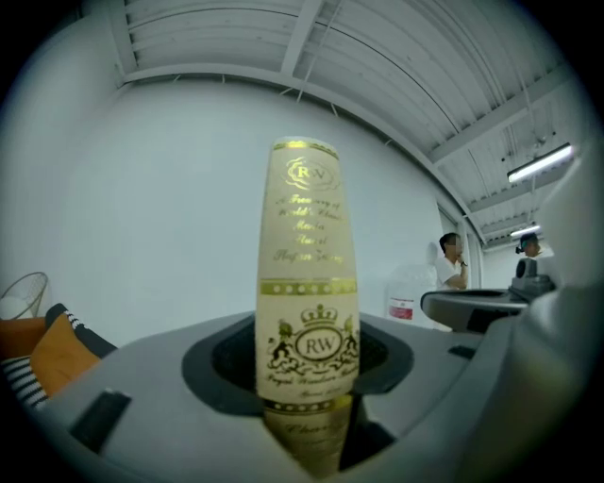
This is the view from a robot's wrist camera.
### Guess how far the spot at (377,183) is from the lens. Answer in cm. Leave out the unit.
97.3

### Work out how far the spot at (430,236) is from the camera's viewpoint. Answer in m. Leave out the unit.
1.106

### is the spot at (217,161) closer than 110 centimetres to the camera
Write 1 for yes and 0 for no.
1

